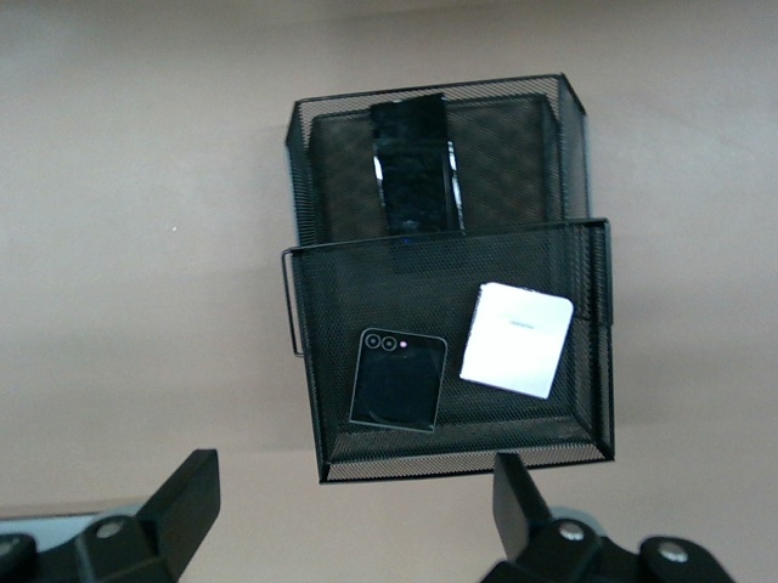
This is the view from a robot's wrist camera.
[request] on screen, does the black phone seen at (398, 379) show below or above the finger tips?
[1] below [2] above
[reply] [2] above
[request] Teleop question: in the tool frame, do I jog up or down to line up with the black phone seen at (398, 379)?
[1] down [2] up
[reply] [1] down
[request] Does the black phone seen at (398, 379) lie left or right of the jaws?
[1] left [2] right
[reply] [2] right
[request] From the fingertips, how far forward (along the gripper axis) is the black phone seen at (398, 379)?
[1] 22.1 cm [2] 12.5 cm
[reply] [1] 22.1 cm
